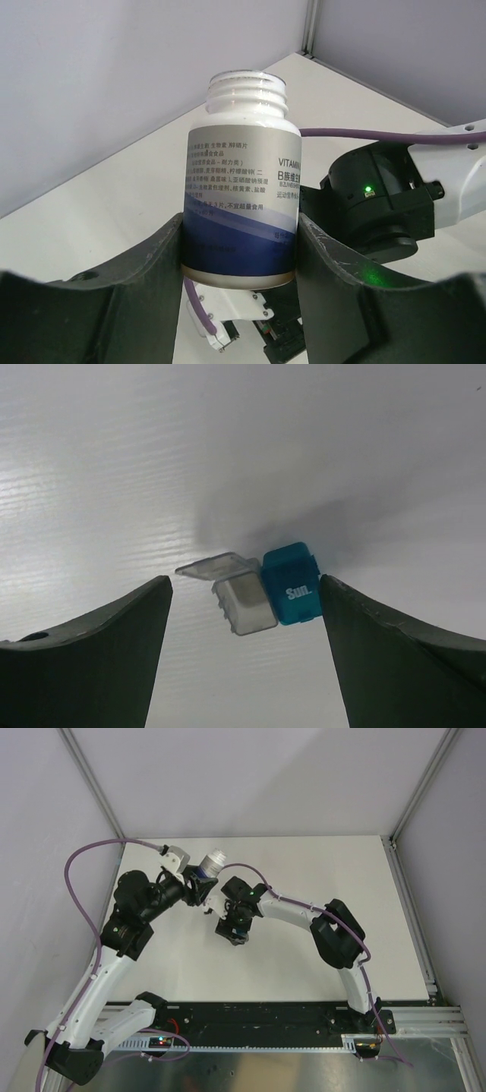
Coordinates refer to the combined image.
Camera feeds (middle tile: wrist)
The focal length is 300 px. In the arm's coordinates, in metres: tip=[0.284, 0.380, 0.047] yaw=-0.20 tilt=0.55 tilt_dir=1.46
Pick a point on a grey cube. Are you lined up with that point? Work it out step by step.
Grey cube: at (244, 605)
Going straight down, the gripper lands at: (245, 570)
Error right in the picture ≈ -0.001 m
Error up in the picture ≈ -0.023 m
Picture right, in the arm's axes = (cos(yaw), sin(yaw)) = (cos(-0.20), sin(-0.20)) = (0.980, -0.199)
Picture up, in the arm's axes = (-sin(yaw), cos(yaw)) = (0.199, 0.980)
Move = error right × picture right + error up × picture up = -0.001 × (0.980, -0.199) + (-0.023) × (0.199, 0.980) = (-0.006, -0.022) m
Target = tip + move = (0.284, 0.380) + (-0.006, -0.022) = (0.278, 0.358) m
Length of the move = √((-0.006)² + (-0.022)²) = 0.023 m
Lined up (within 0.02 m)? 0.023 ≥ 0.02, so no
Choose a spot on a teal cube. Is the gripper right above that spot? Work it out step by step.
Teal cube: at (292, 584)
Going straight down, the gripper lands at: (245, 570)
Error right in the picture ≈ 0.026 m
Error up in the picture ≈ -0.005 m
Picture right, in the arm's axes = (cos(yaw), sin(yaw)) = (cos(-0.20), sin(-0.20)) = (0.980, -0.199)
Picture up, in the arm's axes = (-sin(yaw), cos(yaw)) = (0.199, 0.980)
Move = error right × picture right + error up × picture up = 0.026 × (0.980, -0.199) + (-0.005) × (0.199, 0.980) = (0.024, -0.010) m
Target = tip + move = (0.284, 0.380) + (0.024, -0.010) = (0.308, 0.370) m
Length of the move = √(0.024² + (-0.010)²) = 0.026 m
Lined up (within 0.02 m)? 0.026 ≥ 0.02, so no
